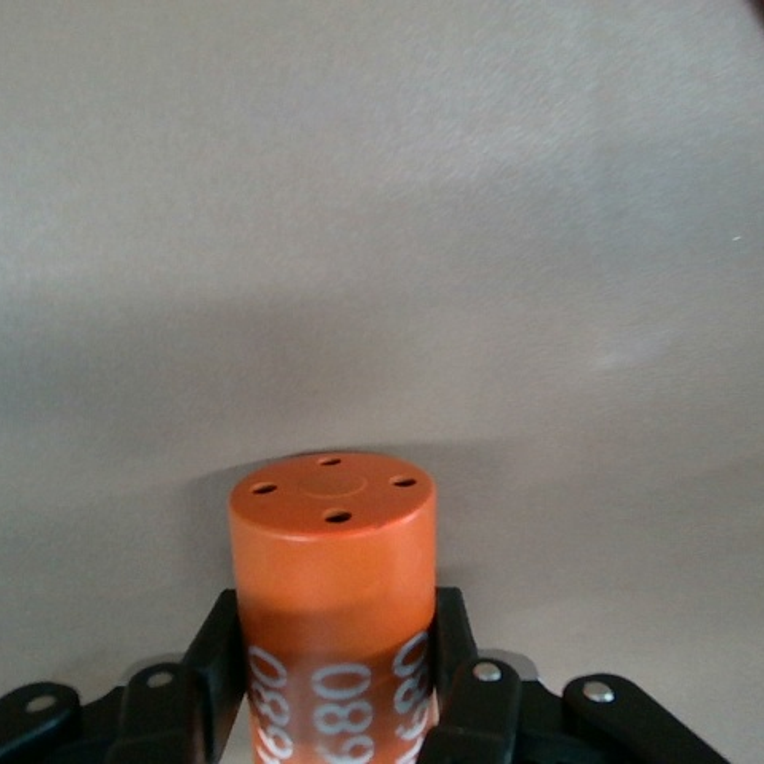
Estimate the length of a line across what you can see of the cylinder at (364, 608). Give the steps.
Real size: about 4.2 cm
Edges: (239, 608), (435, 608)
Size in pixels = 435 - 239 = 196 px
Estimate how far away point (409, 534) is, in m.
0.123
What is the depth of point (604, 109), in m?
0.146
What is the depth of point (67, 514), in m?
0.156
